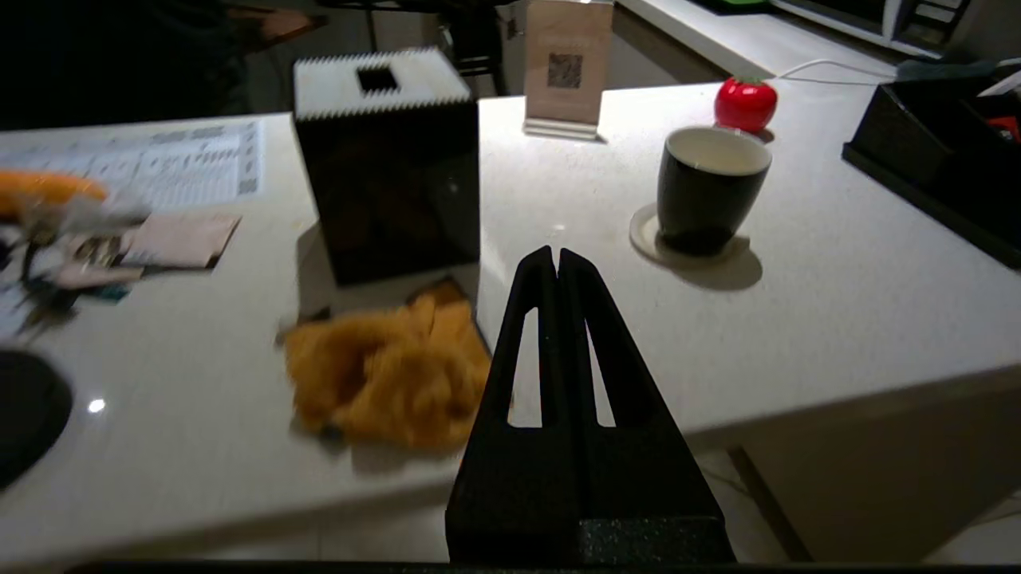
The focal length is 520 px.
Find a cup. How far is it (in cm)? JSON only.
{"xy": [708, 187], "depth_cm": 43.2}
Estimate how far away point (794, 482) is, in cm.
112.4
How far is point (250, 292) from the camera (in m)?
0.43
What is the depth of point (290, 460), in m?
0.32
